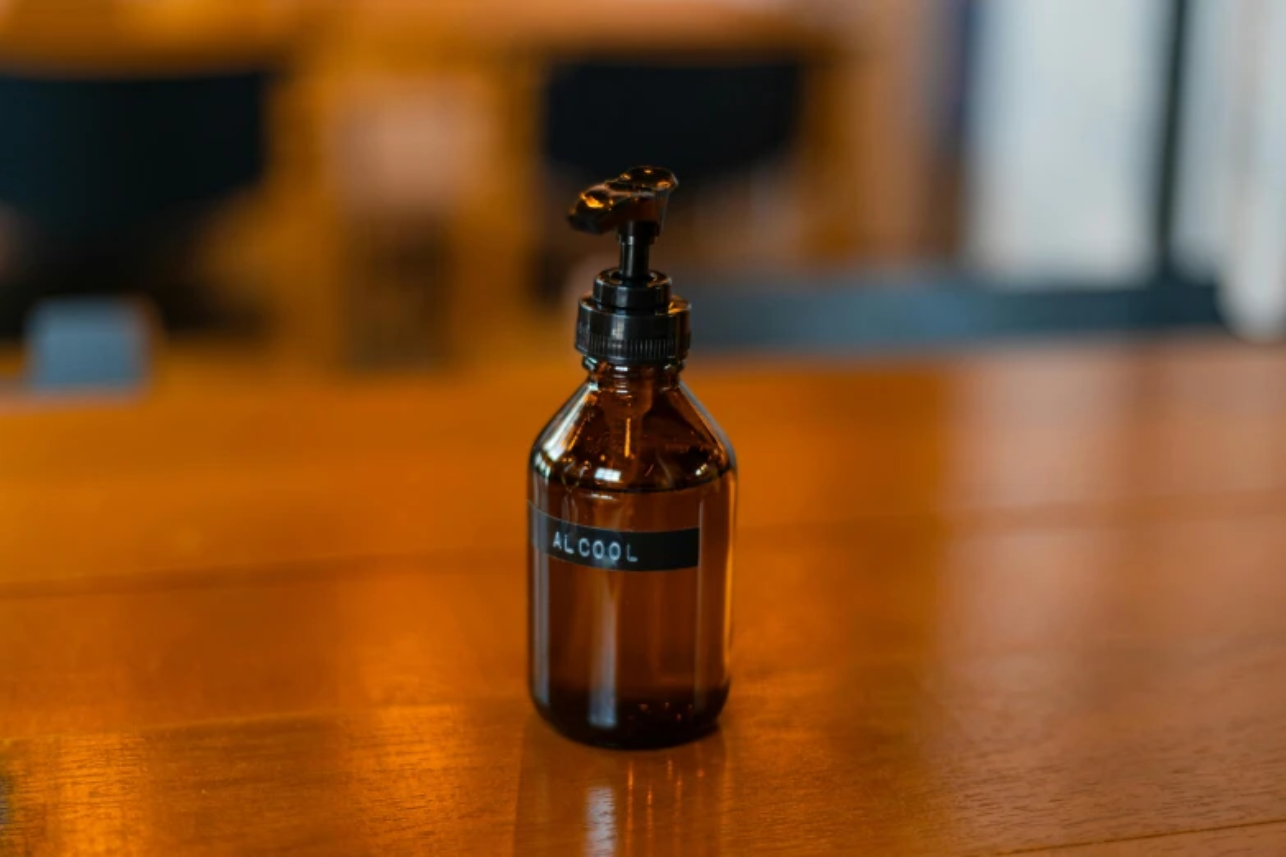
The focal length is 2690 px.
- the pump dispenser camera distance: 0.748 metres
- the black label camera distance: 0.747 metres
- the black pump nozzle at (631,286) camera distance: 0.731 metres
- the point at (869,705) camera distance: 0.806 metres
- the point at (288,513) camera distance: 0.981 metres
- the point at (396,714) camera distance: 0.794 metres
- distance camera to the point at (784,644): 0.854 metres
